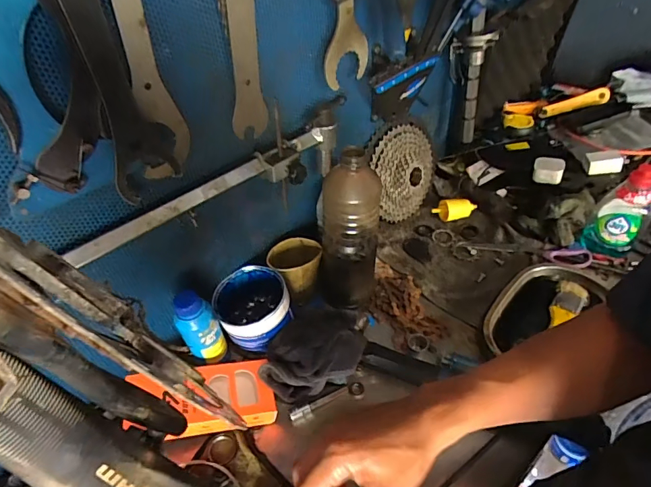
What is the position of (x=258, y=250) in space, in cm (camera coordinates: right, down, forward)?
(-10.1, 1.2, 64.2)

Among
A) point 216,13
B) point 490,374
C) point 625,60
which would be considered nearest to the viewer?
point 490,374

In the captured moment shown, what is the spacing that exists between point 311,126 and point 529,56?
1.885ft

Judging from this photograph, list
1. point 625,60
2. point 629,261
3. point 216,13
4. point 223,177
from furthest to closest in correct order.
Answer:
1. point 625,60
2. point 629,261
3. point 223,177
4. point 216,13

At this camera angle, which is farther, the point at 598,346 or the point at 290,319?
the point at 290,319

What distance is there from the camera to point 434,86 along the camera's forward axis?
731mm

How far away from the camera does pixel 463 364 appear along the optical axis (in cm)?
58.4

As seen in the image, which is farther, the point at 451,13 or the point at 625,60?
the point at 625,60

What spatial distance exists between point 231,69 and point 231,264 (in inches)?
10.26

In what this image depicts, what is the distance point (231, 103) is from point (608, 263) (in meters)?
0.628

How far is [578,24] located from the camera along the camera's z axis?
889mm

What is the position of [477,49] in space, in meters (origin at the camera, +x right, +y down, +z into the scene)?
(0.232, -0.297, 0.677)

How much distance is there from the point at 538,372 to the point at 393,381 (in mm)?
243

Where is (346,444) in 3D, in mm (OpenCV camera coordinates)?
(17, 164, 345)

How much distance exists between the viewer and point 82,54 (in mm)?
340

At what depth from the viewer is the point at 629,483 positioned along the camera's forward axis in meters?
0.302

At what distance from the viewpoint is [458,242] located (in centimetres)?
76.4

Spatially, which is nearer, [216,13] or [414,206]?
[216,13]

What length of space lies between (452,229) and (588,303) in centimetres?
24.6

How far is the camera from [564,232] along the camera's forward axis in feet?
2.365

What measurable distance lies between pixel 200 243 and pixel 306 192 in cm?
18.2

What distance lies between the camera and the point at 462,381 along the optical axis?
0.386 metres

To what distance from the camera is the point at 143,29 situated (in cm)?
38.4
